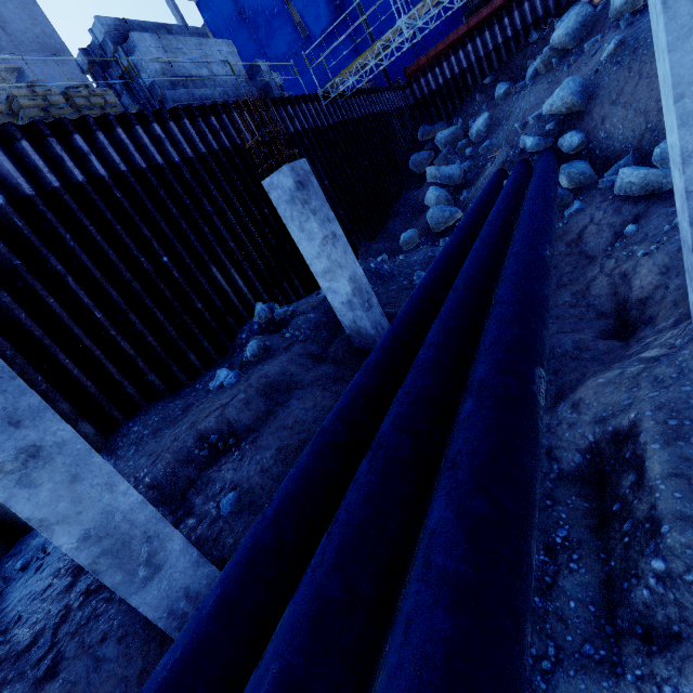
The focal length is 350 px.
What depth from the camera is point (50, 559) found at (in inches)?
189

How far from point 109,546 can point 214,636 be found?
1285 mm

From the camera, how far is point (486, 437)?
2611 mm

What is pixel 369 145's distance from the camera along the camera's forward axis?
17.5m

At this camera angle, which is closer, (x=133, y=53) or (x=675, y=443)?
(x=675, y=443)

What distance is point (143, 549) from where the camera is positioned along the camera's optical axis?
10.3 ft

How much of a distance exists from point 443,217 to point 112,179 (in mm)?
11097

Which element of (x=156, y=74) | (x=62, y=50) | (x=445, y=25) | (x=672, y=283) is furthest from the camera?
(x=62, y=50)

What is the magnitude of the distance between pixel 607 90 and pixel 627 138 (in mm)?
2274

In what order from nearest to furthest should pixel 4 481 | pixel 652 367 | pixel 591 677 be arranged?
pixel 4 481, pixel 591 677, pixel 652 367

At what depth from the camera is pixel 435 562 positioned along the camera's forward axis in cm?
202

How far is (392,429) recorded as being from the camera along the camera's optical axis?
3.23 m

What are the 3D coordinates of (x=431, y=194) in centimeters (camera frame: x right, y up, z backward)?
(371, 664, -1512)

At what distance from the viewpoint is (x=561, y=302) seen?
739cm

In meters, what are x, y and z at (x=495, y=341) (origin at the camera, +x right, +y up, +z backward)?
(1.56, 0.05, -3.63)

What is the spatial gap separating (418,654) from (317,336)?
6490mm

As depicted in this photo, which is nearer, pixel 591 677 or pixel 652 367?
pixel 591 677

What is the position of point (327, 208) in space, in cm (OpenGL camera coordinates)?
(-34, 245, -616)

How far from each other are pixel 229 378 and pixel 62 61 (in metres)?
39.0

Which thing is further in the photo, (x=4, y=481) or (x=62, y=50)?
(x=62, y=50)

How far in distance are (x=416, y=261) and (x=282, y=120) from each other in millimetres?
7197

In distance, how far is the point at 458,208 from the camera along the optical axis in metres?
14.9

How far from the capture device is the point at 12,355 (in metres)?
5.94
